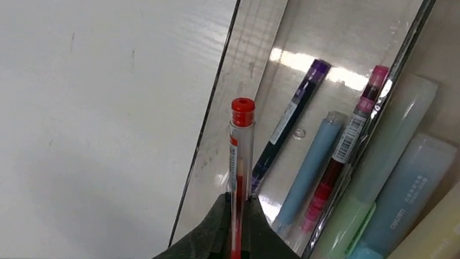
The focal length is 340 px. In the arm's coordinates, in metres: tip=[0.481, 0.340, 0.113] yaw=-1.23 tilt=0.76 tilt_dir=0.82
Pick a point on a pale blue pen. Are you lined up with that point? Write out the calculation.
Pale blue pen: at (323, 144)
Where the gripper would land if lowered straight down: (298, 162)
Offset right in the picture: about 0.019 m
Offset up in the picture: about 0.015 m
Picture right, in the arm's axes = (cos(yaw), sin(yaw)) = (cos(-1.23), sin(-1.23)) = (0.334, -0.942)
Picture up, in the arm's axes = (-sin(yaw), cos(yaw)) = (0.942, 0.334)
Move = offset right * picture right + offset up * picture up = 0.019 * (0.334, -0.942) + 0.015 * (0.942, 0.334) = (0.020, -0.013) m
New position = tip + move = (0.481, 0.340) + (0.020, -0.013) = (0.501, 0.327) m
Length of the move = sqrt(0.020^2 + (-0.013)^2) = 0.024 m
Lined up (within 0.02 m)? 0.024 >= 0.02, so no
